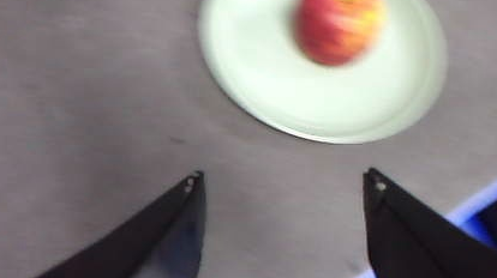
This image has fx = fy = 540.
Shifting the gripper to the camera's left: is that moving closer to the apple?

no

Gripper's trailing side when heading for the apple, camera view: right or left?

left

